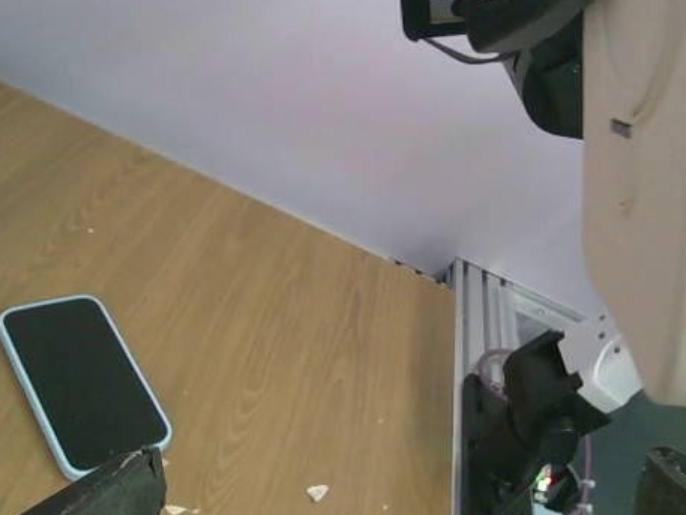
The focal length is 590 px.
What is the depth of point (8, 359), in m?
0.426
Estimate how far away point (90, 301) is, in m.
0.477
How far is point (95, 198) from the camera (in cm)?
57.8
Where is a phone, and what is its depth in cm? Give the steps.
Position in the image: (98, 410)
Edges: (31, 404), (131, 357)
Size in the image = sqrt((131 - 31)^2 + (404 - 357)^2) = 110 px
True size ≈ 7.5 cm
Distance from the camera = focal length * true size / size in the image = 590 * 7.5 / 110 = 40.2 cm
